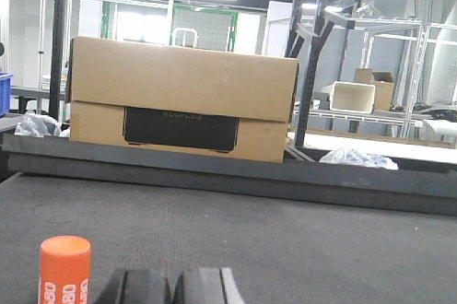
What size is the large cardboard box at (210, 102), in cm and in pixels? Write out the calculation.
Physical size: about 46.9 cm
Opposite edges: (69, 87), (290, 111)
Size in pixels = sqrt((290 - 69)^2 + (111 - 87)^2) = 222 px
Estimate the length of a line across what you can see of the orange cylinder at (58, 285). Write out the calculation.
Physical size: about 4.3 cm
Opposite edges: (38, 284), (86, 287)
Size in pixels = sqrt((86 - 38)^2 + (287 - 284)^2) = 48 px
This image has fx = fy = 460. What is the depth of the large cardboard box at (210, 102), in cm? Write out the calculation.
Depth = focal length * physical size / size in pixels = 460 * 46.9 / 222 = 97.2 cm
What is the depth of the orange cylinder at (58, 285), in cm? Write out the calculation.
Depth = focal length * physical size / size in pixels = 460 * 4.3 / 48 = 41.2 cm
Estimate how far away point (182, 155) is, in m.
0.948
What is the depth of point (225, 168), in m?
0.952
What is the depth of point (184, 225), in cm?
74.6
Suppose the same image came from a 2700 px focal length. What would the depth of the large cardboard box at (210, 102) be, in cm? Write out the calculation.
Depth = focal length * physical size / size in pixels = 2700 * 46.9 / 222 = 570.4 cm
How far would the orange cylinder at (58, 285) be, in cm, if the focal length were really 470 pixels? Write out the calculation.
Depth = focal length * physical size / size in pixels = 470 * 4.3 / 48 = 42.1 cm
